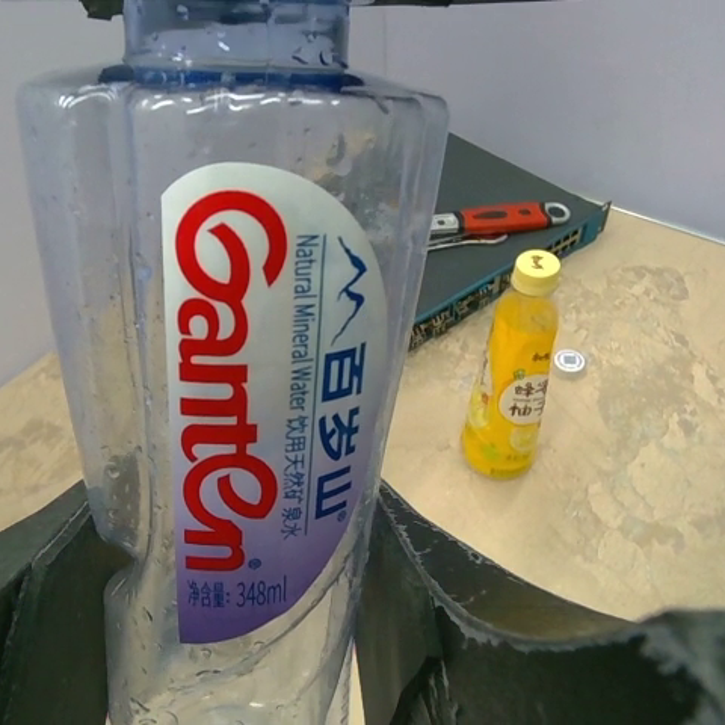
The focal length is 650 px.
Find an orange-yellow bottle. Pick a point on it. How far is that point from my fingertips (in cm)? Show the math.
Where the fingertips would meet: pixel (241, 473), depth ≈ 14.8 cm
Orange-yellow bottle: pixel (508, 399), depth ≈ 51.1 cm
Ahead = object depth - fingertip depth = 51.1 - 14.8 = 36.3 cm
Right of the fingertips ≈ 19.1 cm
Down from the fingertips ≈ 0.2 cm
Distance = √(ahead² + right² + down²) = √(36.3² + 19.1² + 0.2²) = 41.0 cm
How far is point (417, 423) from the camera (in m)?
0.64
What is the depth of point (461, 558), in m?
0.09
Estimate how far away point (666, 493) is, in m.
0.56
